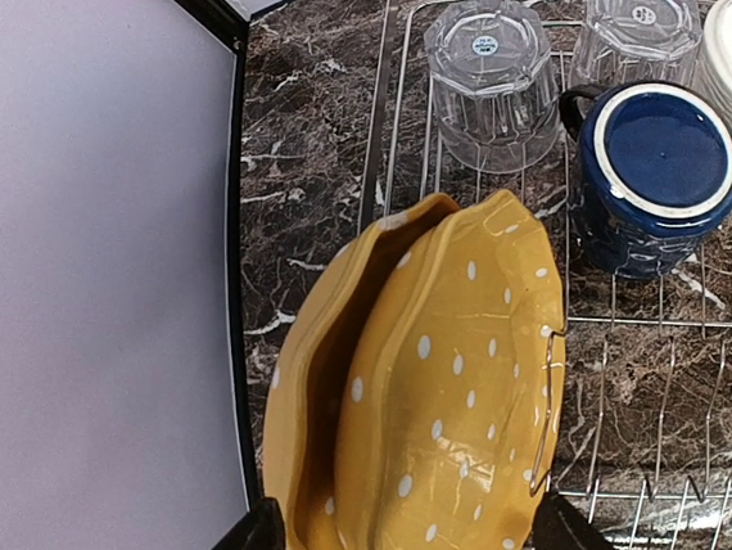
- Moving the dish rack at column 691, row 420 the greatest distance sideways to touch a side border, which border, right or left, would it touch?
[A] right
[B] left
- [B]
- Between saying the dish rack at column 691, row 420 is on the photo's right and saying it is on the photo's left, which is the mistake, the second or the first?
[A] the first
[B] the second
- [B]
